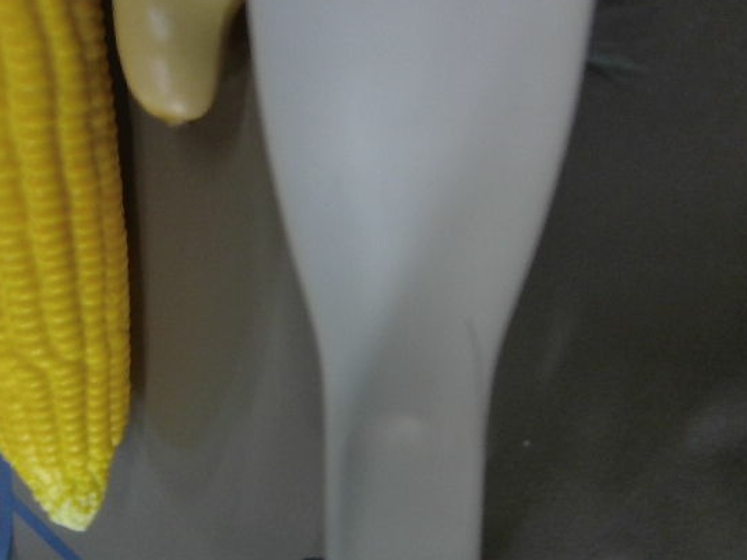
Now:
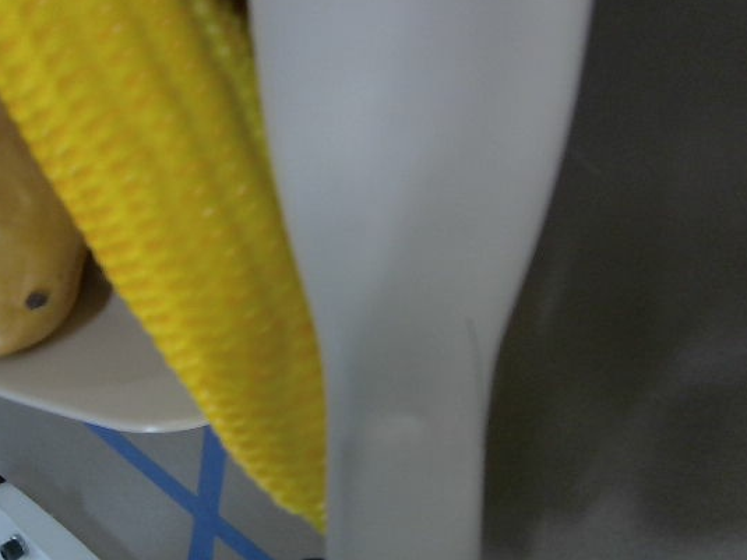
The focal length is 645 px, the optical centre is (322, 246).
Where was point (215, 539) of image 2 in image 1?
[13, 514]
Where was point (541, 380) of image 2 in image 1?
[151, 390]
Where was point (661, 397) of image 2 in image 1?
[200, 401]
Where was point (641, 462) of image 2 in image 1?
[201, 444]
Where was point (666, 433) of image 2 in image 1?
[207, 425]
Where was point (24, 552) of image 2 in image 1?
out of view
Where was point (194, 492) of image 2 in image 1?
out of view
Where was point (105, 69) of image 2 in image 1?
out of view
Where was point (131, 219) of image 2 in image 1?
out of view
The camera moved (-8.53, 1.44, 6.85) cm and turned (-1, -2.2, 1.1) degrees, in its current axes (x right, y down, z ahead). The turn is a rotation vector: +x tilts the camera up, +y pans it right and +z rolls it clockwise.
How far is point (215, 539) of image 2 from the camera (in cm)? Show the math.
Match in image 1: (13, 514)
Lens distortion: small
Corrected for the turn = (13, 514) rotated by (1, 2.2, -1.1) degrees = (50, 502)
Shift in x = 50 − 215 = -165 px
Pixels from centre = 50 − 322 = -272 px
Depth = (focal length × move right − pixels from centre × move ahead) ÷ shift = (645 × (-8.53) − (-272) × 6.85) ÷ (-165) = (-5501.85 − (-1863.2)) ÷ (-165) = -3638.65 ÷ (-165) = 22.1 cm
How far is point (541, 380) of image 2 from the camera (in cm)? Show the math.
Match in image 1: (151, 390)
Lens distortion: small
Corrected for the turn = (151, 390) rotated by (1, 2.2, -1.1) degrees = (180, 380)
Shift in x = 180 − 541 = -361 px
Pixels from centre = 180 − 322 = -142 px
Depth = (focal length × move right − pixels from centre × move ahead) ÷ shift = (645 × (-8.53) − (-142) × 6.85) ÷ (-361) = (-5501.85 − (-972.7)) ÷ (-361) = -4529.15 ÷ (-361) = 12.5 cm
